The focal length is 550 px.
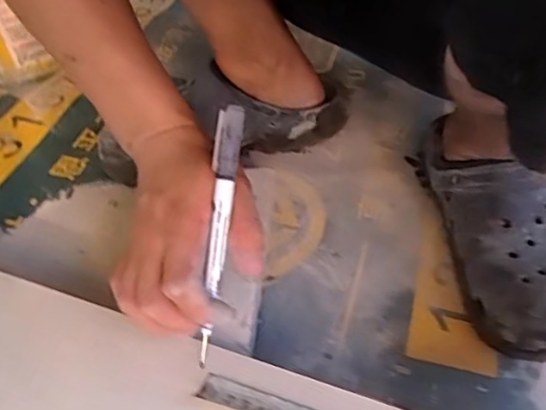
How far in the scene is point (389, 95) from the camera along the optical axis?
650 millimetres

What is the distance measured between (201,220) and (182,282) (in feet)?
0.131

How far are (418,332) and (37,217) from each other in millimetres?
370

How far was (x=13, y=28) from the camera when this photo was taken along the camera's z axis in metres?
0.671

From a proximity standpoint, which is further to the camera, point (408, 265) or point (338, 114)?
point (338, 114)

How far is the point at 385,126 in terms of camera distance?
0.597 m

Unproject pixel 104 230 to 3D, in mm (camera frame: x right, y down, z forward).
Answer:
(-158, 24, 514)

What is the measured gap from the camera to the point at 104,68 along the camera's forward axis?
0.360 meters

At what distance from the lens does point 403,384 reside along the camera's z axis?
0.398m

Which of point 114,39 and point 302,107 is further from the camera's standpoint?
point 302,107

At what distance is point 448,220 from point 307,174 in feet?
0.493

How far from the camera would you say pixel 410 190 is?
1.739 feet

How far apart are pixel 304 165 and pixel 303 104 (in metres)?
0.063

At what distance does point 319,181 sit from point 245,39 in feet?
0.509

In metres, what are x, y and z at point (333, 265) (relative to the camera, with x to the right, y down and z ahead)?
(0.053, 0.053, 0.481)

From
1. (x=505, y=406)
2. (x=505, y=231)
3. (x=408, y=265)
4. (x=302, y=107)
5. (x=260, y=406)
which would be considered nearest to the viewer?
(x=260, y=406)

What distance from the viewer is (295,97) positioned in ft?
1.839

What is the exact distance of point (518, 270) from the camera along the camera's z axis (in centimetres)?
40.7

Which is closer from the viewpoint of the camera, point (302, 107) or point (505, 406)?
point (505, 406)

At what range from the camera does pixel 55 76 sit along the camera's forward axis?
0.719m

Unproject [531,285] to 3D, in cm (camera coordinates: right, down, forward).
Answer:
(18.6, 5.8, 39.5)

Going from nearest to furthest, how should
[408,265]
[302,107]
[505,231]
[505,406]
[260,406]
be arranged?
[260,406], [505,406], [505,231], [408,265], [302,107]

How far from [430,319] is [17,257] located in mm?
368
